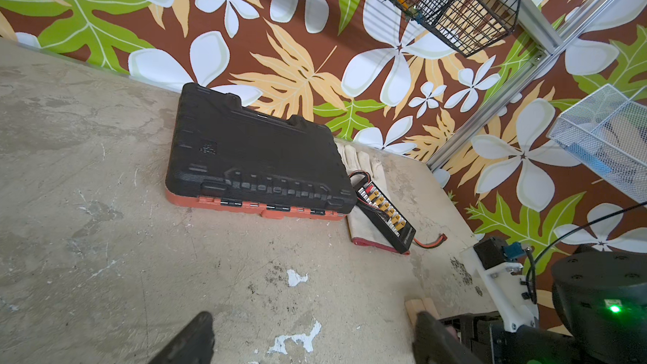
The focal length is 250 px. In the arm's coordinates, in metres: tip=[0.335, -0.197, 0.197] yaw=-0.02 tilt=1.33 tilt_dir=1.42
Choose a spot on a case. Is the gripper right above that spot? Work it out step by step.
Case: at (254, 162)
Where the gripper would land: below the image
Error right in the image ≈ -0.024 m
Error up in the image ≈ 0.228 m
Image right, in the arm's axes = (cos(yaw), sin(yaw)) = (cos(-0.02), sin(-0.02)) = (1.000, -0.020)
Image up, in the arm's axes = (-sin(yaw), cos(yaw)) = (0.020, 1.000)
Move = error right × image right + error up × image up = -0.024 × (1.000, -0.020) + 0.228 × (0.020, 1.000) = (-0.019, 0.228) m
Target = tip + move = (0.335, -0.197) + (-0.019, 0.228) = (0.316, 0.031) m
Length of the move = √((-0.019)² + 0.228²) = 0.229 m
Lined up (within 0.02 m)? 0.229 ≥ 0.02, so no
